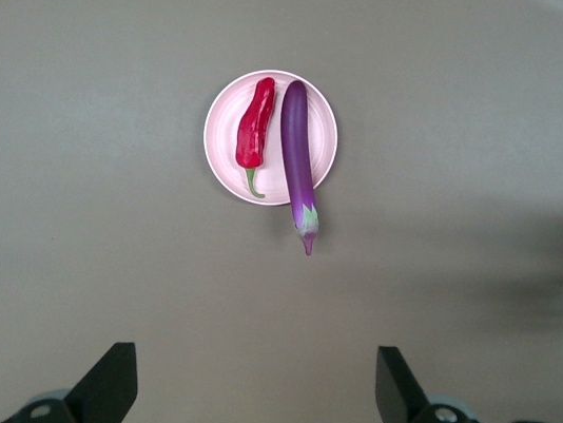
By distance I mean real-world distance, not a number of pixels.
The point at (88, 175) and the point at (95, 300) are 199mm apart.
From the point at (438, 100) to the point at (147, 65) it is 449mm.
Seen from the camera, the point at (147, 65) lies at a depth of 616mm.
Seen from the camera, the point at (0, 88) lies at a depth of 613mm.
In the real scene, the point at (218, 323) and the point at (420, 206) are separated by 375mm, point to point.
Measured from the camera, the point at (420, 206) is 651mm away.
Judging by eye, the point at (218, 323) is 663mm from the camera.
